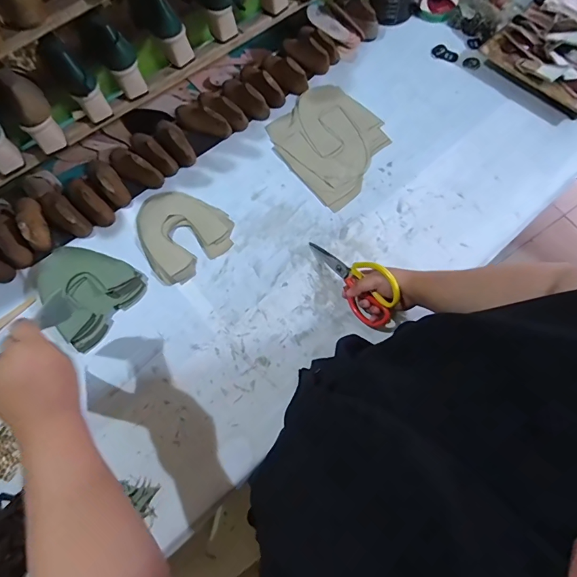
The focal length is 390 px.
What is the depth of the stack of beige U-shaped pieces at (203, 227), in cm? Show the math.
Opposite edges: (153, 271), (228, 215)
Real size ≈ 18.6 cm
Size in the image = √((228 − 153)² + (271 − 215)²) = 94 px
Distance from the camera = focal length × real size / size in the image = 390 × 18.6 / 94 = 77.2 cm
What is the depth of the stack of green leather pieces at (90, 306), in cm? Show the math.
Opposite edges: (47, 257), (127, 309)
Real size ≈ 18.0 cm
Size in the image = √((127 − 47)² + (309 − 257)²) = 95 px
Distance from the camera = focal length × real size / size in the image = 390 × 18.0 / 95 = 73.9 cm
